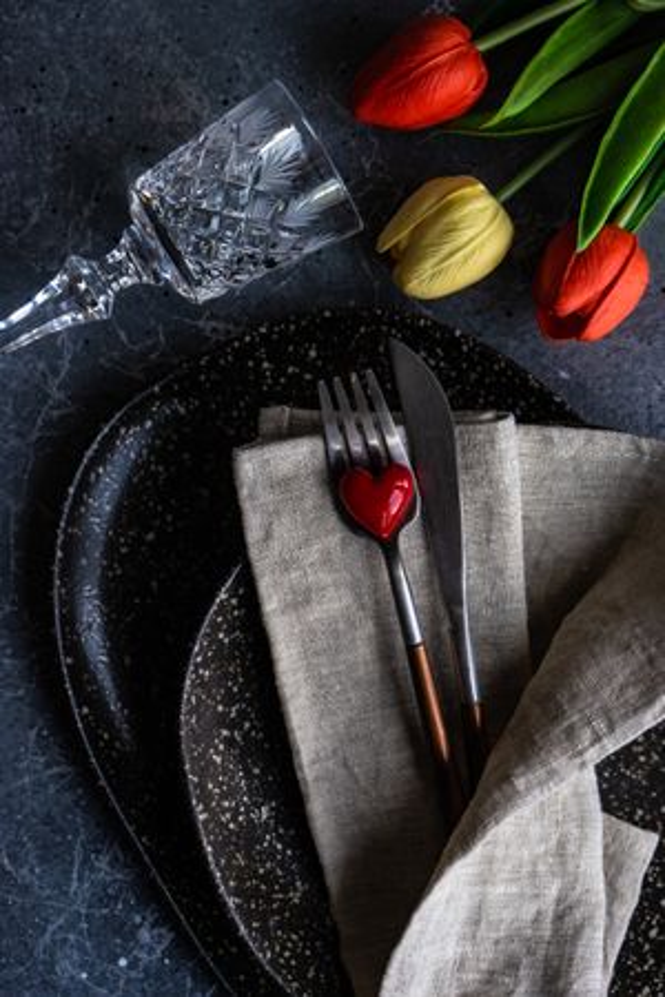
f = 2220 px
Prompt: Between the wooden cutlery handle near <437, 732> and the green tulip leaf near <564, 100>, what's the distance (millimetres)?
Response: I get 221mm.

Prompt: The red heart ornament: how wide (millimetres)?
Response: Around 24mm across.

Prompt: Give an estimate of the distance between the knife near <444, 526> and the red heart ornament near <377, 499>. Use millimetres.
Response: Approximately 28mm.

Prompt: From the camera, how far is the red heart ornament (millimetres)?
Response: Approximately 732mm.

